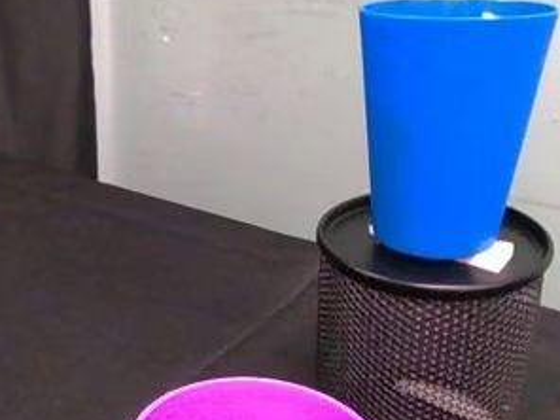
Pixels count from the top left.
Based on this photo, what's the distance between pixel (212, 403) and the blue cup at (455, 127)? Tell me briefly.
My estimate is 12.5cm.
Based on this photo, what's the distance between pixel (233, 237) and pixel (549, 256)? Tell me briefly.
My estimate is 28.8cm.
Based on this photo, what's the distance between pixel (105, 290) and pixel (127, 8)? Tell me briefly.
My estimate is 58.7cm.
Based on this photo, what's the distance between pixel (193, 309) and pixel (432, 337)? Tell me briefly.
My estimate is 20.0cm.
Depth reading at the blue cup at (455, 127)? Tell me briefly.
It's roughly 24.1cm from the lens.
